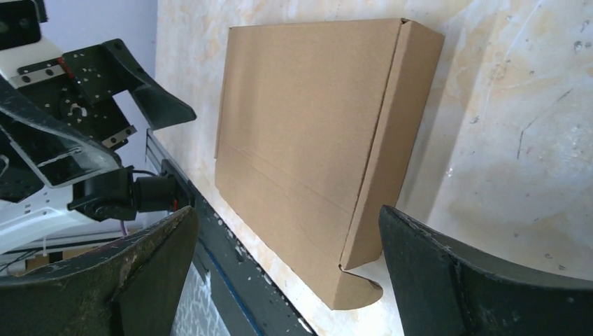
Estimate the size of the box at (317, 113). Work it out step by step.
Actual size ~ 15.8 cm
Edge pixels: (282, 259), (339, 22)
Size in pixels = sqrt((339 - 282)**2 + (259 - 22)**2) = 244 px
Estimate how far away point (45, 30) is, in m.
0.605
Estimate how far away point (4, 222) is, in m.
0.431
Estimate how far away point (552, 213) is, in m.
0.118
